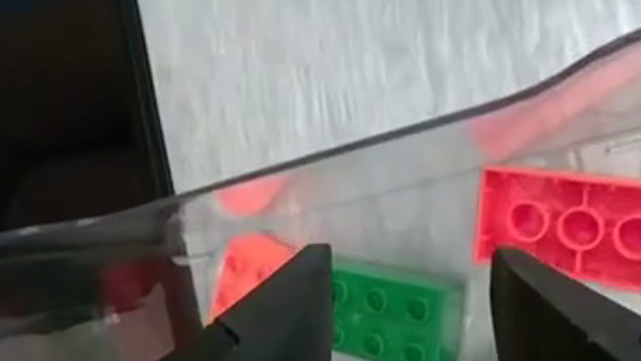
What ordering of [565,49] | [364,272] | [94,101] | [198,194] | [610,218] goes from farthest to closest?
[94,101] > [198,194] > [364,272] > [565,49] > [610,218]

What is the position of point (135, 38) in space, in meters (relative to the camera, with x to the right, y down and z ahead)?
(-0.096, -0.074, 0.319)

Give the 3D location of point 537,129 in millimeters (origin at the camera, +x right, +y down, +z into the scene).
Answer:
(78, -18, 212)

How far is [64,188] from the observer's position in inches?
24.90

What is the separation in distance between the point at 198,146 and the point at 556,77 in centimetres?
17.0

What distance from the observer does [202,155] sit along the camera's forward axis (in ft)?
0.980

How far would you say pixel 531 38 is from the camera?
0.696ft

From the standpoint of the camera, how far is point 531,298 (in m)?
0.088

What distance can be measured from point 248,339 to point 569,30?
18.0cm

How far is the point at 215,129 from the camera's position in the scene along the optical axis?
293 millimetres

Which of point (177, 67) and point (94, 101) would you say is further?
point (94, 101)

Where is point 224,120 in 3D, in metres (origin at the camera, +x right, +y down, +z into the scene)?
(-0.045, -0.029, 0.290)

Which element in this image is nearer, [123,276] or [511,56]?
[511,56]

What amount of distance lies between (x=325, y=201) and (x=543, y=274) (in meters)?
0.175

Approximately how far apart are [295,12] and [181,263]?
0.444 ft

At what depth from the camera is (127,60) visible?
0.322m

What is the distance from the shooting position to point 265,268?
248 millimetres

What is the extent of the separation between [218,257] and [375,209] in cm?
8.8

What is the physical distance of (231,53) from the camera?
0.286 meters

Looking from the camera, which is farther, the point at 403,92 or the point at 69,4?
the point at 69,4

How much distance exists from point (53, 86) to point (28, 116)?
0.046m

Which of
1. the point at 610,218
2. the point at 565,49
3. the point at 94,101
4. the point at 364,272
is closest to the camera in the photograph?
the point at 610,218

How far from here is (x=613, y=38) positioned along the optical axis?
19.8 centimetres
